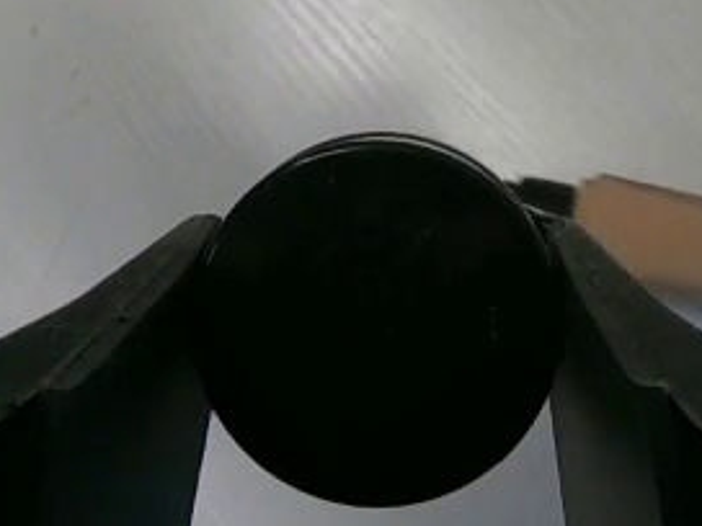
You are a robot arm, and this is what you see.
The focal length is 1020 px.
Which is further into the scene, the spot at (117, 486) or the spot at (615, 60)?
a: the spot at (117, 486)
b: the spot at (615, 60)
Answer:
b: the spot at (615, 60)
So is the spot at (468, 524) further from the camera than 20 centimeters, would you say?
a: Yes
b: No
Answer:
a: Yes
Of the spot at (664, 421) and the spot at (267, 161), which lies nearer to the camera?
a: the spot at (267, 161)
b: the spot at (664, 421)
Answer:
b: the spot at (664, 421)
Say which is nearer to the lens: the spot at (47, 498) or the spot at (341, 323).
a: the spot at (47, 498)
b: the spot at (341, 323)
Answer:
a: the spot at (47, 498)
